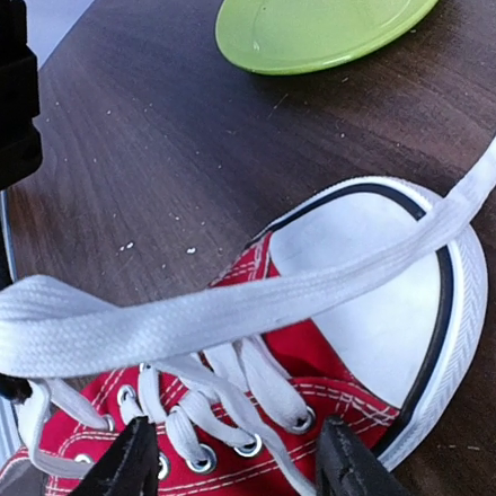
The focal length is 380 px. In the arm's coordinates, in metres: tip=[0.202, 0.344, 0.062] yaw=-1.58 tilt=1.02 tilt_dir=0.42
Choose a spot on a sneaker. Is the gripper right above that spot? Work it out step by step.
Sneaker: at (347, 313)
Going straight down, the gripper lands at: (240, 434)
Offset right in the picture ≈ 0.032 m
Offset up in the picture ≈ 0.029 m
Picture right, in the arm's axes = (cos(yaw), sin(yaw)) = (cos(-1.58), sin(-1.58)) = (-0.009, -1.000)
Picture up, in the arm's axes = (-sin(yaw), cos(yaw)) = (1.000, -0.009)
Move = offset right * picture right + offset up * picture up = 0.032 * (-0.009, -1.000) + 0.029 * (1.000, -0.009) = (0.029, -0.032) m
Goal = tip + move = (0.202, 0.344) + (0.029, -0.032) = (0.231, 0.312) m
Distance to move = sqrt(0.029^2 + (-0.032)^2) = 0.043 m
Lined up (within 0.02 m)? 0.043 >= 0.02, so no
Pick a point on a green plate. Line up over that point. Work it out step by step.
Green plate: at (292, 17)
Going straight down, the gripper lands at: (240, 434)
Offset right in the picture ≈ 0.022 m
Offset up in the picture ≈ 0.213 m
Picture right, in the arm's axes = (cos(yaw), sin(yaw)) = (cos(-1.58), sin(-1.58)) = (-0.009, -1.000)
Picture up, in the arm's axes = (-sin(yaw), cos(yaw)) = (1.000, -0.009)
Move = offset right * picture right + offset up * picture up = 0.022 * (-0.009, -1.000) + 0.213 * (1.000, -0.009) = (0.213, -0.024) m
Goal = tip + move = (0.202, 0.344) + (0.213, -0.024) = (0.415, 0.320) m
Distance to move = sqrt(0.213^2 + (-0.024)^2) = 0.214 m
Lined up to begin with (within 0.02 m)? 0.214 >= 0.02, so no
